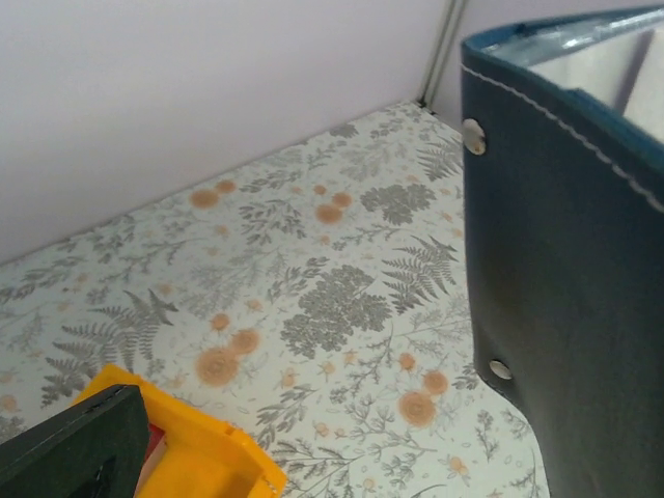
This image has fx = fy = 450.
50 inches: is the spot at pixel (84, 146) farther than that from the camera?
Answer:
No.
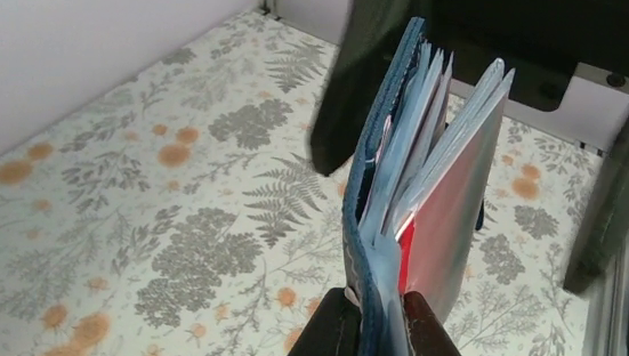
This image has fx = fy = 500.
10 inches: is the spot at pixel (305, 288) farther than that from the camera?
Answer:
Yes.
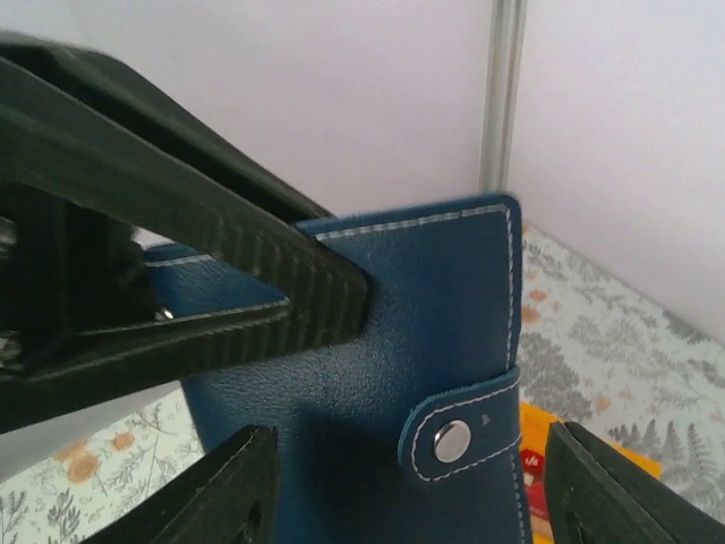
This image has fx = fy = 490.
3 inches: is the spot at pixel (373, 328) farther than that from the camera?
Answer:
Yes.
